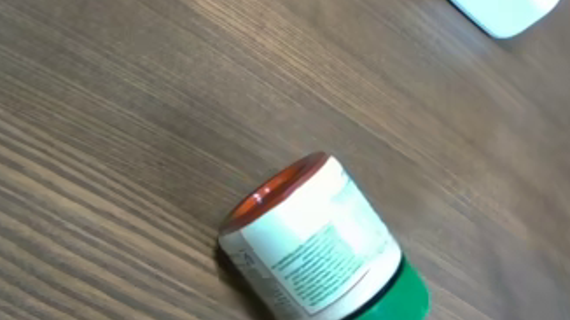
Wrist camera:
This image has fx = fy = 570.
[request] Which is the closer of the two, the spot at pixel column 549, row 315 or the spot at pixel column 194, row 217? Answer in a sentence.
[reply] Between the spot at pixel column 549, row 315 and the spot at pixel column 194, row 217, the lens is nearest to the spot at pixel column 194, row 217.
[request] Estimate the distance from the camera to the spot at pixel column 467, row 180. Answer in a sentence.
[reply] Along the camera's viewing axis, the spot at pixel column 467, row 180 is 43.9 cm out.
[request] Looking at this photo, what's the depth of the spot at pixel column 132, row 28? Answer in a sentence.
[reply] The spot at pixel column 132, row 28 has a depth from the camera of 29.3 cm.
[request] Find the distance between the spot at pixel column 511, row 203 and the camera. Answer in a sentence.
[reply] The photo places the spot at pixel column 511, row 203 at a depth of 46.5 cm.
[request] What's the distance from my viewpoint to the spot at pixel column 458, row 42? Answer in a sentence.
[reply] The photo places the spot at pixel column 458, row 42 at a depth of 50.7 cm.
